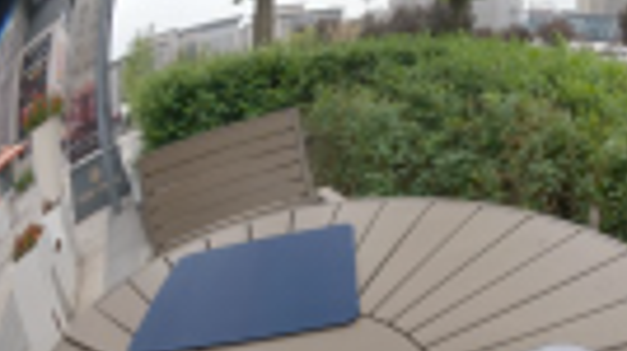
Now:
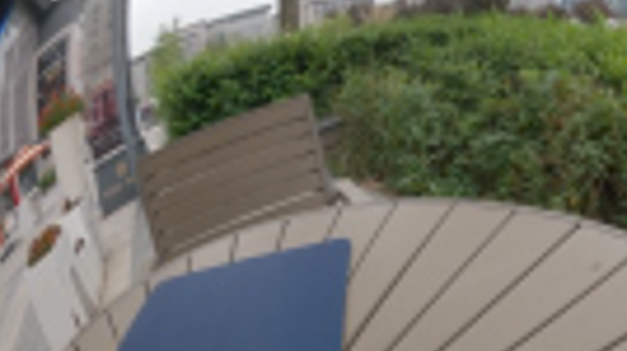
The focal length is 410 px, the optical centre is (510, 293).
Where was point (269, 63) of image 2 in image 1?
[244, 76]
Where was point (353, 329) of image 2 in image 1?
[363, 282]
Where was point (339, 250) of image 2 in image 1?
[344, 231]
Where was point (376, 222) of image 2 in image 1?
[371, 212]
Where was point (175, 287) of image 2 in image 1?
[197, 260]
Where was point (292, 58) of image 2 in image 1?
[267, 72]
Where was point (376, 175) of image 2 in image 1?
[343, 189]
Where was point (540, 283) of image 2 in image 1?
[501, 253]
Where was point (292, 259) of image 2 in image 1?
[303, 238]
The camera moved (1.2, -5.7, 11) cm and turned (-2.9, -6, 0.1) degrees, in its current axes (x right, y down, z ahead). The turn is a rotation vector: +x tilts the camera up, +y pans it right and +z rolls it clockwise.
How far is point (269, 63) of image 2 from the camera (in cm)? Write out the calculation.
In image 1: (244, 76)
Lens distortion: too large to triangulate
Depth ≈ 228.6 cm
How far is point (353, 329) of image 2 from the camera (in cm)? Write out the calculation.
In image 1: (363, 282)
Lens distortion: too large to triangulate
Depth ≈ 28.3 cm
